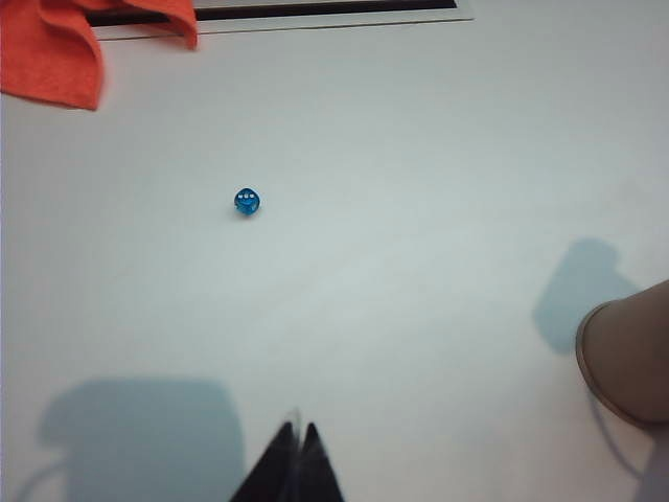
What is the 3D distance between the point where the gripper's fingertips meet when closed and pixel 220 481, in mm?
153

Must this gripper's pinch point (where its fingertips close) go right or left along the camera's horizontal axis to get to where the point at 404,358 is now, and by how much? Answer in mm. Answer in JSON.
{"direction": "right", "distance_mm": 42}

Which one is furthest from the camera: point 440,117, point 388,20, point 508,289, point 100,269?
point 388,20

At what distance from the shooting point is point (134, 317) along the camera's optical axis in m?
0.253

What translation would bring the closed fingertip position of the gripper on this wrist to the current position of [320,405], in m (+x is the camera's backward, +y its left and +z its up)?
(-0.148, 0.003, -0.040)

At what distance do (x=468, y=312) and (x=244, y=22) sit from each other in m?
0.274

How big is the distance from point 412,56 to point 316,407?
0.273 m

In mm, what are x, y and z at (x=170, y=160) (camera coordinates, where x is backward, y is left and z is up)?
(-301, 109, 58)

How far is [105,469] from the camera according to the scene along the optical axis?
0.220m

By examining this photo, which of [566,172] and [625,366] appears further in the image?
[566,172]

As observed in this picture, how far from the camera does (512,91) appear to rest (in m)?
0.366

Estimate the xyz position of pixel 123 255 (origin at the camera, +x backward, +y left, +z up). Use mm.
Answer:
(-269, 124, -2)

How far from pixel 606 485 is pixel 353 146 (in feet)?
0.798

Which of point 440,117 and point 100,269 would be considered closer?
point 100,269

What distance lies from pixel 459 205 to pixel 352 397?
0.143 metres

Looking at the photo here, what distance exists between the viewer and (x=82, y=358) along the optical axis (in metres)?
0.241

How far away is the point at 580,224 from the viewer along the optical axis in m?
0.315

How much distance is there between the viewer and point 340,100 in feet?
1.120

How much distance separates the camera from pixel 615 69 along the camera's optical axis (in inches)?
15.42

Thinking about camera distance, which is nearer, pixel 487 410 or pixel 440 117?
pixel 487 410

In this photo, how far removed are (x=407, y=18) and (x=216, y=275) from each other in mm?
269

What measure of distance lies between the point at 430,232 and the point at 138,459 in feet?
0.659

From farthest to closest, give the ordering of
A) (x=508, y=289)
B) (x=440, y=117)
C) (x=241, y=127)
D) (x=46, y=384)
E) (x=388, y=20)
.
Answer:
1. (x=388, y=20)
2. (x=440, y=117)
3. (x=241, y=127)
4. (x=508, y=289)
5. (x=46, y=384)

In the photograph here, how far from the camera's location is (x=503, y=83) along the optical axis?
14.52 inches

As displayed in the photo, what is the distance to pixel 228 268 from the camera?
0.272m

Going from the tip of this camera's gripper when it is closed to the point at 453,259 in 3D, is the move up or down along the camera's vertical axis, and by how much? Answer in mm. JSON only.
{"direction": "up", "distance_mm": 33}

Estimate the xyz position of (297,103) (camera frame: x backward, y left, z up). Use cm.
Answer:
(-33.6, 3.3, 10.6)
